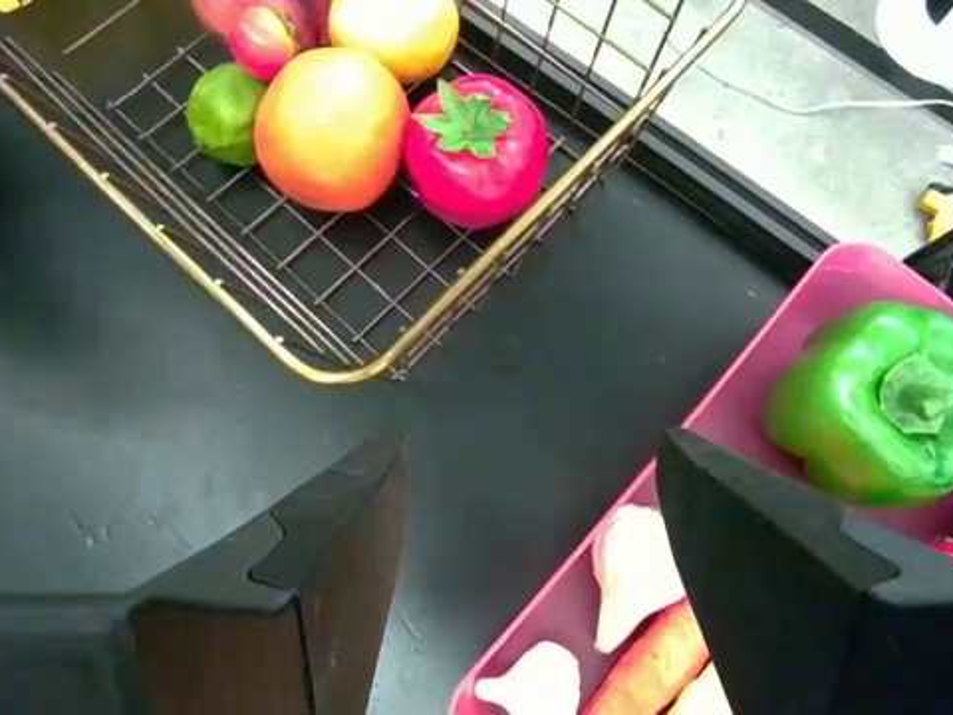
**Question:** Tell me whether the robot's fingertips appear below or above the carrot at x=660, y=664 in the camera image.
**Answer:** above

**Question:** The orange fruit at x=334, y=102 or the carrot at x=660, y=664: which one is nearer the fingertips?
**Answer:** carrot

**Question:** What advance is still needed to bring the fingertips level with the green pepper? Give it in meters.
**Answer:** 0.121

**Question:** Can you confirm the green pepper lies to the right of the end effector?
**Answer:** yes

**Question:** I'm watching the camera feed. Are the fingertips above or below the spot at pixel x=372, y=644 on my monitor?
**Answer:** above

